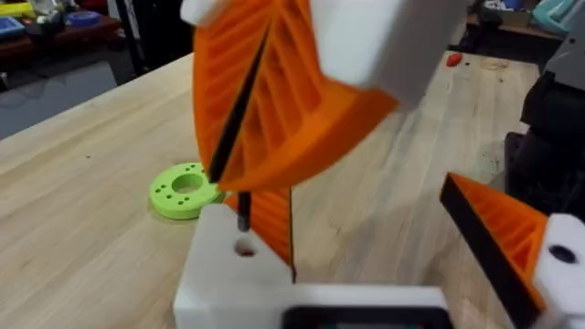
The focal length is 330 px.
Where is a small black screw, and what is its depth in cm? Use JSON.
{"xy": [561, 251], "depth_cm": 13.6}
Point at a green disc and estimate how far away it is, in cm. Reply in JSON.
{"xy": [184, 191], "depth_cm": 42.5}
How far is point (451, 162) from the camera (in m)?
0.488
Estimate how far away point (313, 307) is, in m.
0.085
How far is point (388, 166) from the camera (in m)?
0.476
